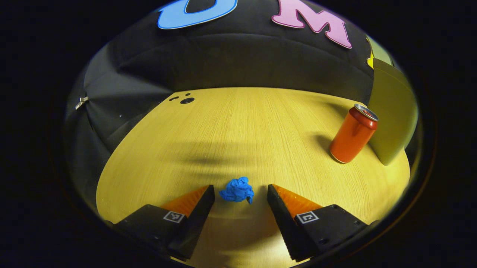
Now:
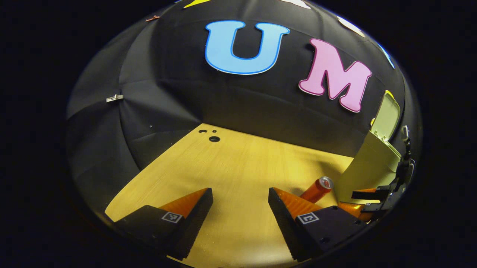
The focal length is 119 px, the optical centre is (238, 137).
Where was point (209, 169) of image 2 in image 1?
[183, 135]
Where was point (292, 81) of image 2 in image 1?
[263, 16]
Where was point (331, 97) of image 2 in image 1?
[316, 31]
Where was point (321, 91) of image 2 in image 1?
[300, 25]
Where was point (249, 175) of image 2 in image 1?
[243, 130]
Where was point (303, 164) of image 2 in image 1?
[312, 107]
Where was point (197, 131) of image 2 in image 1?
[167, 100]
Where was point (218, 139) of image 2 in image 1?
[193, 99]
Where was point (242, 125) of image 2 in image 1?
[219, 79]
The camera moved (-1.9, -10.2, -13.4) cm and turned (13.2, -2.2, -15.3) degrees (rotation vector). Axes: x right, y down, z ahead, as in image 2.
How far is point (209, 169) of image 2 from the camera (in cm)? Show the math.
Same point in image 1: (183, 135)
Lens distortion: too large to triangulate
Depth ≈ 38.8 cm
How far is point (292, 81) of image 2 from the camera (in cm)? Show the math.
Same point in image 1: (263, 16)
Lens distortion: too large to triangulate
Depth ≈ 38.6 cm
